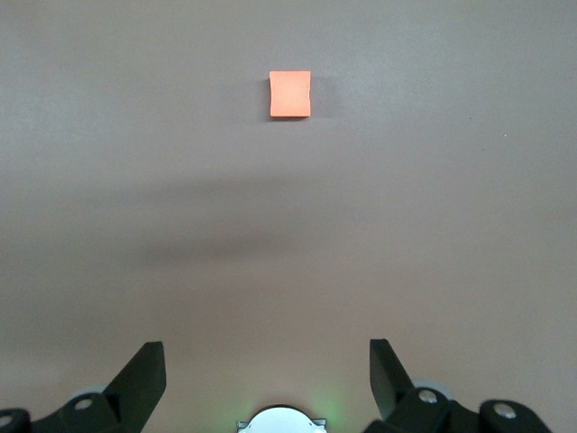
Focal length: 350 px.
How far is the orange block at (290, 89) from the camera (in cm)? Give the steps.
Real span ≈ 6.6 cm
Edge pixels: (290, 71), (290, 116)
Span in pixels = 116 - 71 = 45 px
Depth = focal length × real span / span in pixels = 350 × 6.6 / 45 = 51.3 cm
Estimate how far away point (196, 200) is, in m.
0.608
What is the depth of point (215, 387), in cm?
70.6
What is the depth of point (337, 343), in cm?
67.1
